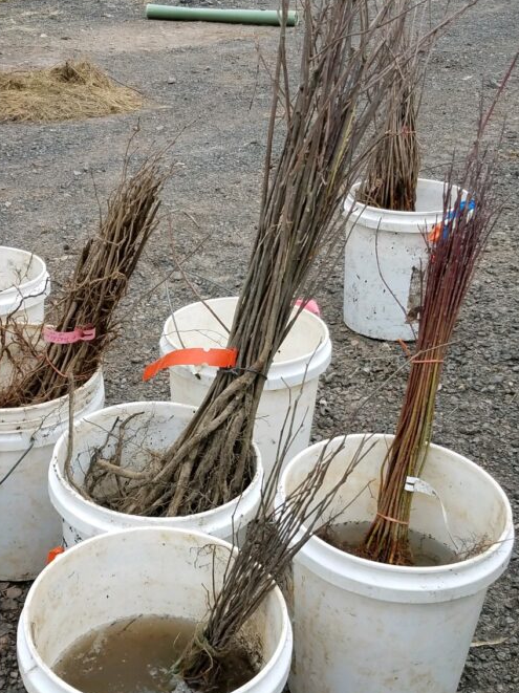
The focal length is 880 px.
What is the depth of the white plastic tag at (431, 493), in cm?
190.0
